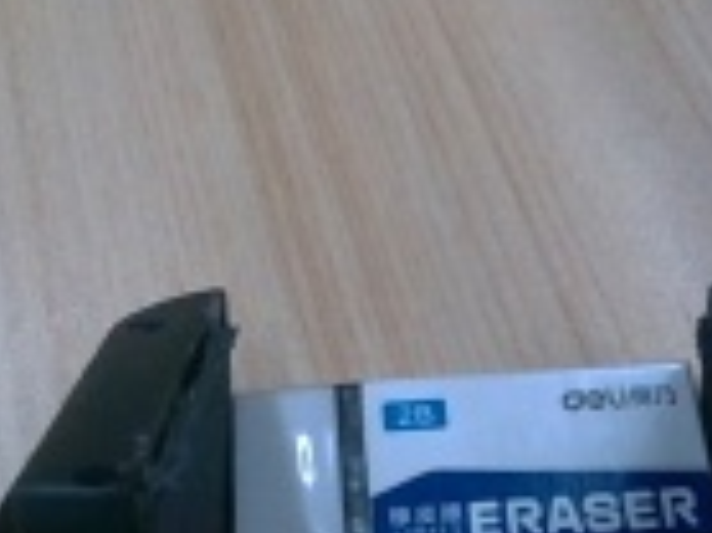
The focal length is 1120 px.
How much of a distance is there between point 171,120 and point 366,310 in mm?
35

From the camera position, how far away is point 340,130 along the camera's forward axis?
0.133 metres

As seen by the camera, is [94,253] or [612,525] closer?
[612,525]

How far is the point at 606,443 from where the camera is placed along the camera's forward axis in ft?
0.329

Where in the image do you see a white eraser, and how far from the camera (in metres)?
(525,479), 0.099 metres

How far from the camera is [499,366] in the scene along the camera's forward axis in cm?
11.5

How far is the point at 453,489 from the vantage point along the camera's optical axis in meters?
0.098

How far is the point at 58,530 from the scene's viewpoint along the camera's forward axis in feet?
0.213

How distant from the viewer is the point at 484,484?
98 mm

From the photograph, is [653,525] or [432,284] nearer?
[653,525]

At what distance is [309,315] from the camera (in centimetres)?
11.9

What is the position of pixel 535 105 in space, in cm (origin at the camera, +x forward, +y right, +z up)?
(13.4, 2.2, 1.9)

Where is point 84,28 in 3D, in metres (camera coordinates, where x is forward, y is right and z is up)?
(0.141, -0.034, 0.030)

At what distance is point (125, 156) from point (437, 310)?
4.1cm

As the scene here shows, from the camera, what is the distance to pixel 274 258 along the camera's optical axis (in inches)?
4.83

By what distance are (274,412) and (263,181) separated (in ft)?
0.119

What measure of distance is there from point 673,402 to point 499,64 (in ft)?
0.186
